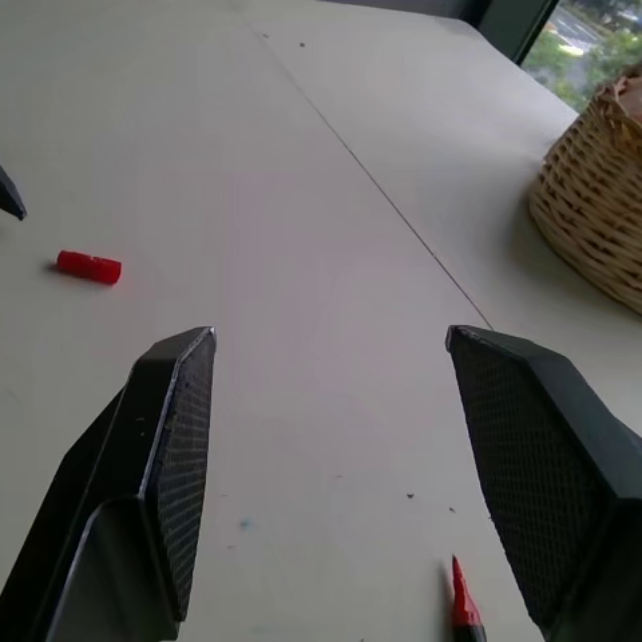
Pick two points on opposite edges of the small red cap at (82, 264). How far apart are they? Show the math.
True span: about 3.3 cm
Endpoints: (58, 259), (119, 274)
Span in pixels = sqrt((119 - 58)^2 + (274 - 259)^2) = 63 px
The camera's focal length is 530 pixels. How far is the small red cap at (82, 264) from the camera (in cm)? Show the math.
Distance from the camera = focal length * true span / span in pixels = 530 * 3.3 / 63 = 27.8 cm
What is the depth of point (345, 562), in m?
0.223
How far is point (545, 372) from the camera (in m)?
0.073
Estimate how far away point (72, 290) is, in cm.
28.7
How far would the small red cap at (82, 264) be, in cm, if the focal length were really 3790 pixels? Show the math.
Distance from the camera = focal length * true span / span in pixels = 3790 * 3.3 / 63 = 198.5 cm
